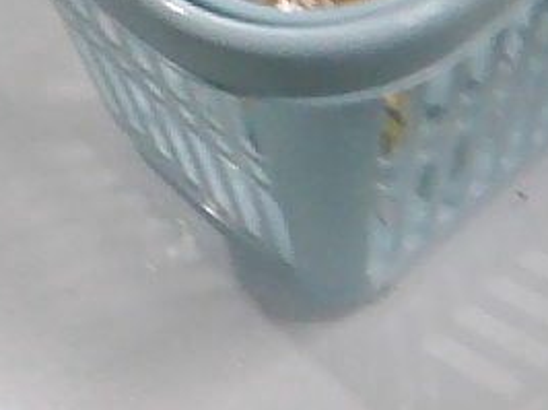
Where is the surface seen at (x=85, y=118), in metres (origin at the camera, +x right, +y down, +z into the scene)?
(-0.092, -0.042, 0.497)

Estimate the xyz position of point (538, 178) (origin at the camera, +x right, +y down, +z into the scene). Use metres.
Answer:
(0.116, -0.011, 0.450)

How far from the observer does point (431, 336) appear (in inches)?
16.14

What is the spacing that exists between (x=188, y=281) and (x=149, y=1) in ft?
0.626

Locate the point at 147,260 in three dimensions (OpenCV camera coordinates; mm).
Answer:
(-56, 25, 445)

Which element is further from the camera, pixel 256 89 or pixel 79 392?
pixel 79 392

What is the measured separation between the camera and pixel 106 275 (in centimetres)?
44.2

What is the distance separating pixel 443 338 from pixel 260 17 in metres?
0.197

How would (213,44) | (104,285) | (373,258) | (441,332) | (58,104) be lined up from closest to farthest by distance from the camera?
(213,44) → (373,258) → (441,332) → (104,285) → (58,104)

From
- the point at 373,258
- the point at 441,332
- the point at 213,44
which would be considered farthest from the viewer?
the point at 441,332

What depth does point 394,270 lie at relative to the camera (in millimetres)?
409

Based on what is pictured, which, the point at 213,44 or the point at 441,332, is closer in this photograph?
the point at 213,44

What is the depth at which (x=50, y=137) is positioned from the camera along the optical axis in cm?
49.2

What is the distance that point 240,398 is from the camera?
1.317ft

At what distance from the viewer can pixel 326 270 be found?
0.387 meters

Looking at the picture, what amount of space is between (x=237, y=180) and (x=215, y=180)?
2.6 cm

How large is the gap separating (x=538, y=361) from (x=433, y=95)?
0.136 metres

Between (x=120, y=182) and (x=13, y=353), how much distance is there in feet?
0.317

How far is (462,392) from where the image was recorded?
0.395 m

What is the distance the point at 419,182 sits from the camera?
363mm

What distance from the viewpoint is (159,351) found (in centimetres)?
41.7

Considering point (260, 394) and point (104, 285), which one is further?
point (104, 285)

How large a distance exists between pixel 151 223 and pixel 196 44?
0.677ft
